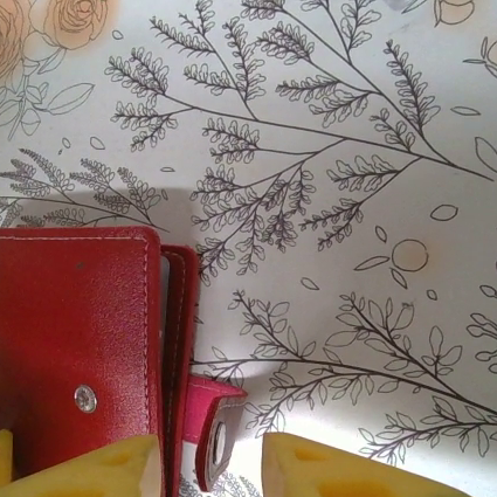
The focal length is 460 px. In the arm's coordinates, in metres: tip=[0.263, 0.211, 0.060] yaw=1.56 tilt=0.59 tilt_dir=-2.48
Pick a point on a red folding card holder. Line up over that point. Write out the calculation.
Red folding card holder: at (89, 350)
Spot straight below the gripper: (271, 400)
Offset right in the image ≈ -0.050 m
Offset up in the image ≈ 0.016 m
Image right, in the arm's axes = (cos(yaw), sin(yaw)) = (cos(1.56), sin(1.56)) = (0.011, 1.000)
Image up, in the arm's axes = (-sin(yaw), cos(yaw)) = (-1.000, 0.011)
Move = offset right × image right + offset up × image up = -0.050 × (0.011, 1.000) + 0.016 × (-1.000, 0.011) = (-0.017, -0.050) m
New position = tip + move = (0.263, 0.211) + (-0.017, -0.050) = (0.246, 0.161) m
Length of the move = √((-0.017)² + (-0.050)²) = 0.053 m
Already lined up (within 0.02 m)? 0.053 ≥ 0.02, so no
